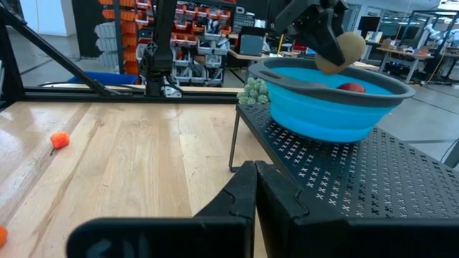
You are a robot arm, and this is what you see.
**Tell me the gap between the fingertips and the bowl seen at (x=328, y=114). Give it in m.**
0.183

